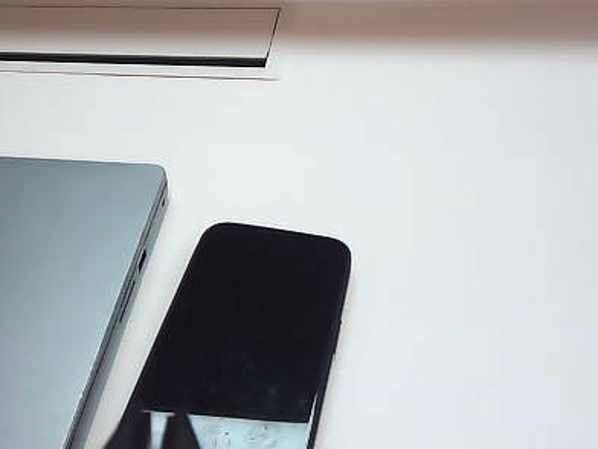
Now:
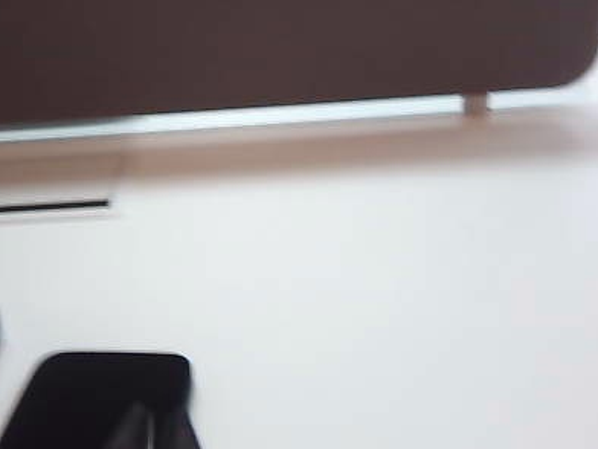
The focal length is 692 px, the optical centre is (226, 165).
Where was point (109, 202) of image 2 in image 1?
[265, 61]
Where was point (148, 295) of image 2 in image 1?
[305, 172]
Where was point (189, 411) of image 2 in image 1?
[346, 303]
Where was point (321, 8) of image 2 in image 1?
out of view
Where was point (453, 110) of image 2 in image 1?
out of view
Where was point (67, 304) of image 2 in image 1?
[227, 172]
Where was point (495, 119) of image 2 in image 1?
out of view
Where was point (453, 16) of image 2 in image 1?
out of view
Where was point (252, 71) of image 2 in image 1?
out of view
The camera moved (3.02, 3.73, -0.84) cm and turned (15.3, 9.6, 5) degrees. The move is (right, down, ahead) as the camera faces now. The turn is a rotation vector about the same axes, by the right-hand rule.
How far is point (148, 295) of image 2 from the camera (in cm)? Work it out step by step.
Match in image 1: (305, 172)
Lens distortion: small
Without the rotation = (305, 172) rotated by (-15.3, -9.6, -5) degrees = (198, 359)
Shift in y = 359 - 295 = 64 px
Pixels from centre = 359 - 165 = 194 px
Depth = (focal length × move down - pixels from centre × move ahead) / shift = (692 × 3.73 - 194 × (-0.84)) / 64 = (2581.16 - (-162.96)) / 64 = 2744.12 / 64 = 42.9 cm
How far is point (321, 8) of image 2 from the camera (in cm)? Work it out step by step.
Match in image 1: out of view, so can't triangulate
Depth by eye ≈ 58.9 cm
